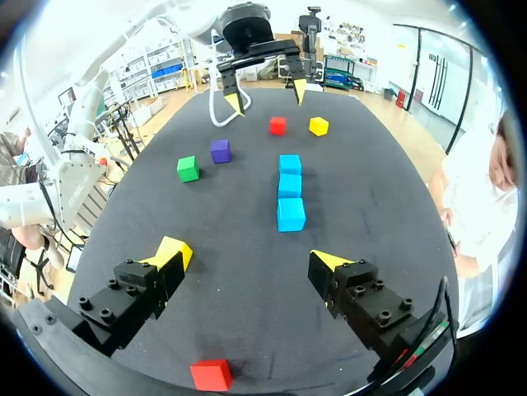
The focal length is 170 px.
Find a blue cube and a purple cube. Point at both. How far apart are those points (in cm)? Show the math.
Blue cube: pixel (291, 214), depth ≈ 19.5 cm
Purple cube: pixel (220, 148), depth ≈ 28.9 cm
Difference in the image plane ≈ 14.1 cm
Depth difference = 28.9 − 19.5 = 9.4 cm
Straight-line distance = √(difference in the image plane² + depth difference²) = √(14.1² + 9.4²) = 16.9 cm
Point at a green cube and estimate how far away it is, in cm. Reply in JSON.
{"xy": [187, 165], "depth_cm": 26.5}
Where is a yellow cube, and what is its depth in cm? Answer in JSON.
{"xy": [319, 125], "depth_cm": 33.6}
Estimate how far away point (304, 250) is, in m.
0.194
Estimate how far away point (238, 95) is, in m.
0.238
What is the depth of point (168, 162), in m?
0.326
